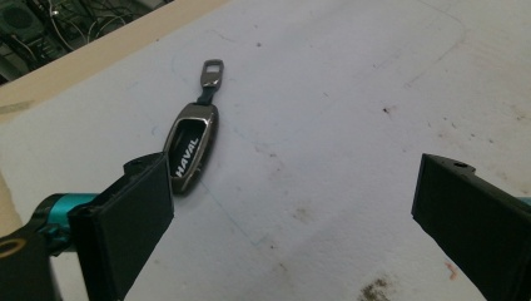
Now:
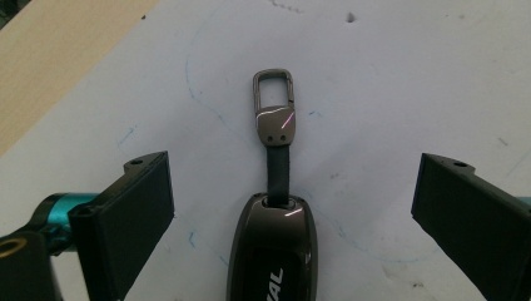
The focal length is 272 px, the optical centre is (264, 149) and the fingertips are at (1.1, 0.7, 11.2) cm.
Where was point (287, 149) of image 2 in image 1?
[214, 91]
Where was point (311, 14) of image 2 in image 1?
[239, 43]
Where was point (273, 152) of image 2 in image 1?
[206, 89]
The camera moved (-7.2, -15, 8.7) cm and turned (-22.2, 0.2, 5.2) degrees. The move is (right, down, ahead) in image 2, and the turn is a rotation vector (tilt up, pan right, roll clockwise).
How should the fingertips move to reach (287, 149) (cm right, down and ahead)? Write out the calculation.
Match in image 1: (214, 91)
Lens distortion: small
Without the rotation = (214, 91) rotated by (22.2, -0.2, -5.2) degrees = (193, -30)
Disparity in y = -30 - 149 = -179 px
Pixels from centre = -30 - 149 = -179 px
Depth = (focal length * move down - pixels from centre * move ahead) / disparity = (272 * (-15) - (-179) * 8.7) / (-179) = (-4080 - (-1557.3)) / (-179) = -2522.7 / (-179) = 14.1 cm
Right of the camera = (x - centre x) * depth / focal length = (287 - 264) * 14.1 / 272 = 1.2 cm
Down from the camera = (y - centre y) * depth / focal length = (149 - 149) * 14.1 / 272 = 0.0 cm
Offset = (right, down, depth) - fingertips = (1.2, 0.0, 14.1) - (1.1, 0.7, 11.2) = (0.1, -0.7, 2.9) cm
Would the fingertips close on that exact spot? no
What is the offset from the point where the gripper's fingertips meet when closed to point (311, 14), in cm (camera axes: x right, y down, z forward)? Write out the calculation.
Match in image 1: (239, 43)
Lens distortion: small
Without the rotation = (239, 43) rotated by (22.2, -0.2, -5.2) degrees = (213, -105)
Disparity in y = -105 - 14 = -119 px
Pixels from centre = -105 - 149 = -254 px
Depth = (focal length * move down - pixels from centre * move ahead) / disparity = (272 * (-15) - (-254) * 8.7) / (-119) = (-4080 - (-2209.8)) / (-119) = -1870.2 / (-119) = 15.7 cm
Right of the camera = (x - centre x) * depth / focal length = (311 - 264) * 15.7 / 272 = 2.7 cm
Down from the camera = (y - centre y) * depth / focal length = (14 - 149) * 15.7 / 272 = -7.8 cm
Offset = (right, down, depth) - fingertips = (2.7, -7.8, 15.7) - (1.1, 0.7, 11.2) = (1.6, -8.5, 4.5) cm
Would the fingertips close on that exact spot? no
